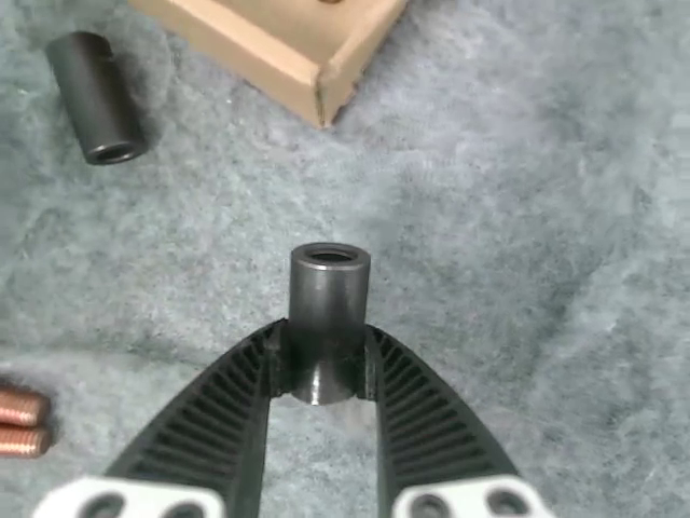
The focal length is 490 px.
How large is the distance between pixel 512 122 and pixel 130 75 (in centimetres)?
12.0

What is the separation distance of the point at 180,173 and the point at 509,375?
120 millimetres

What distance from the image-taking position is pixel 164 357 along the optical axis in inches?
6.05

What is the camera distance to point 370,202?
153 millimetres

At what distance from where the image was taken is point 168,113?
0.154m

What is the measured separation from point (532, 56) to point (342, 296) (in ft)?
0.326

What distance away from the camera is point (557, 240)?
15.1cm

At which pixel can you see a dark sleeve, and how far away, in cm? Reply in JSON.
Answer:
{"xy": [329, 287], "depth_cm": 11.2}

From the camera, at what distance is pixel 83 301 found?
155 mm

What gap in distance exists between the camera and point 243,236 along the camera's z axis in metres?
0.154

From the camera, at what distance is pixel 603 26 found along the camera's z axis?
151mm

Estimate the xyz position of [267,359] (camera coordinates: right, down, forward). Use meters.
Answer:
(-0.017, 0.024, 0.113)

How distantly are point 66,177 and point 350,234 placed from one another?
9.2 centimetres

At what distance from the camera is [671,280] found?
5.90 inches

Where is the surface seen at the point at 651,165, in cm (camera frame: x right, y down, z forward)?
(9.5, -2.7, 15.0)
